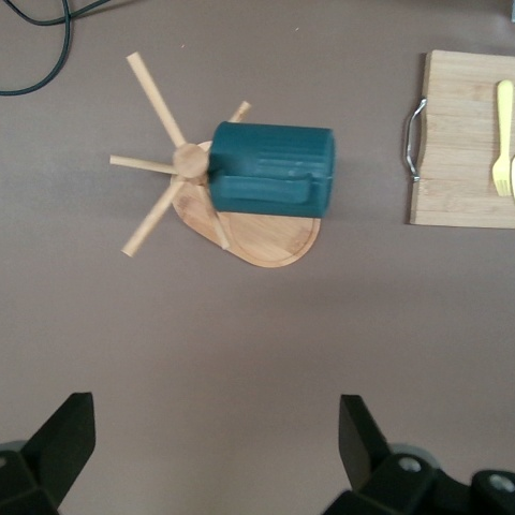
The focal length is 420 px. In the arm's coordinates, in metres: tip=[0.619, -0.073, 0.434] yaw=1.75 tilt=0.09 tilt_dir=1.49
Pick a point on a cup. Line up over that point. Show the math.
Cup: pixel (273, 165)
Where the gripper would land: (208, 272)
Offset right in the picture ≈ 0.055 m
Offset up in the picture ≈ 0.119 m
Picture right, in the arm's axes = (cos(yaw), sin(yaw)) = (cos(1.75), sin(1.75)) = (-0.178, 0.984)
Picture up, in the arm's axes = (-sin(yaw), cos(yaw)) = (-0.984, -0.178)
Move = offset right × picture right + offset up × picture up = 0.055 × (-0.178, 0.984) + 0.119 × (-0.984, -0.178) = (-0.127, 0.033) m
Target = tip + move = (0.619, -0.073) + (-0.127, 0.033) = (0.492, -0.040) m
Distance to move = √((-0.127)² + 0.033²) = 0.131 m
Lined up before moving (within 0.02 m)? 0.131 ≥ 0.02, so no
